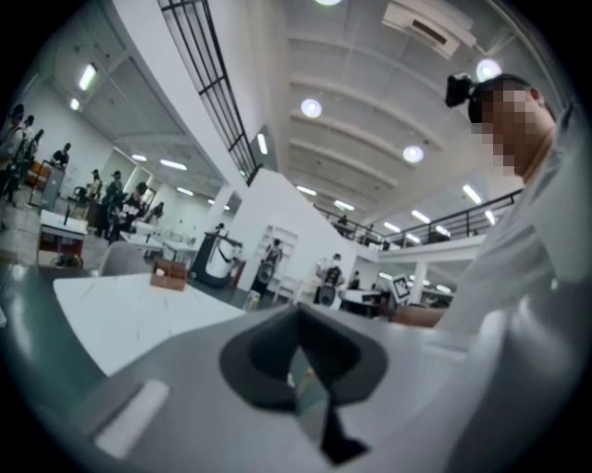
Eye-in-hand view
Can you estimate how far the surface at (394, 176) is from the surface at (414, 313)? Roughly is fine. ~7.2 m
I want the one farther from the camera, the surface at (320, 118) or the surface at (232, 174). the surface at (320, 118)
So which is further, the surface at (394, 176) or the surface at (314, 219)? the surface at (394, 176)
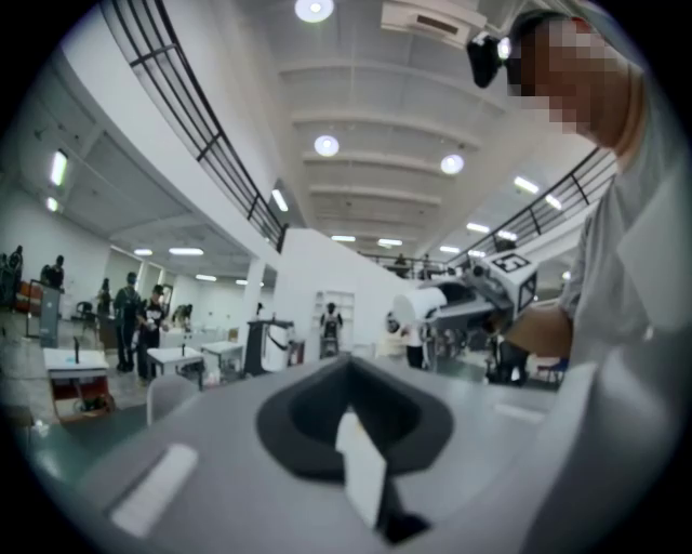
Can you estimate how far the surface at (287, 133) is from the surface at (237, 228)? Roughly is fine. ~3.2 m
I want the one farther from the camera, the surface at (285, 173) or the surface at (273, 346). the surface at (285, 173)
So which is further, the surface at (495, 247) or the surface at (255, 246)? the surface at (495, 247)
